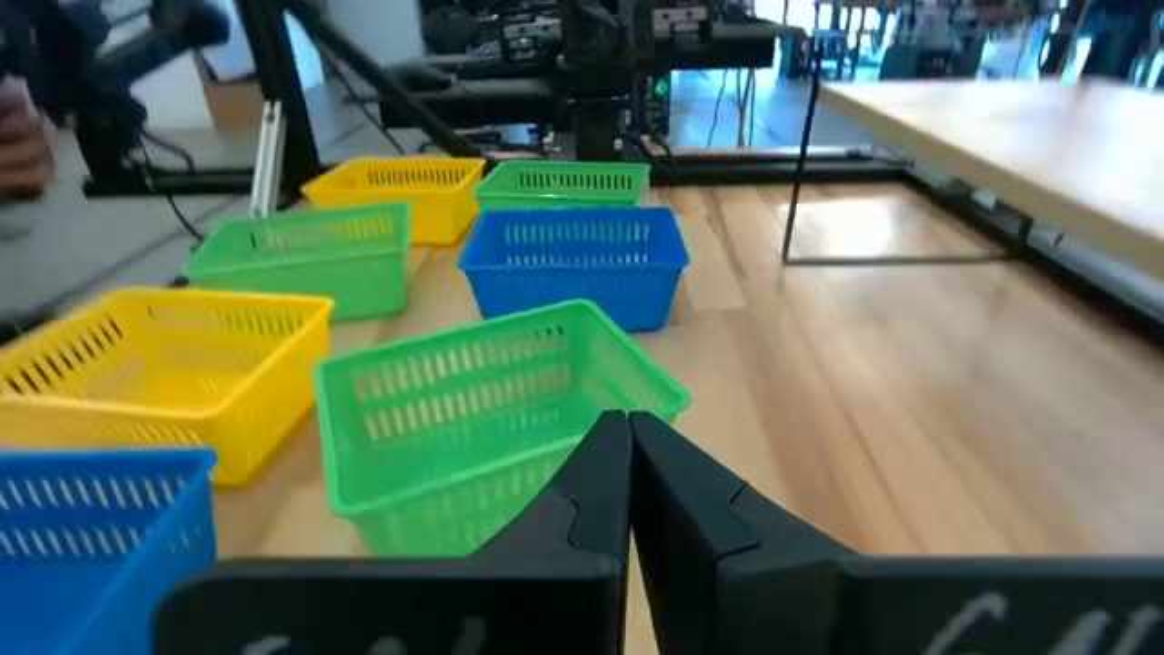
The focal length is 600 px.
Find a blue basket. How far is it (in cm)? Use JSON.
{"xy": [601, 266], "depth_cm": 38.6}
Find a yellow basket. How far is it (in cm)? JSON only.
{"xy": [175, 366], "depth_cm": 38.3}
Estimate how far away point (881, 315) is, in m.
0.43
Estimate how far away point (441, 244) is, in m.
0.56
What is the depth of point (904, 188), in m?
0.69
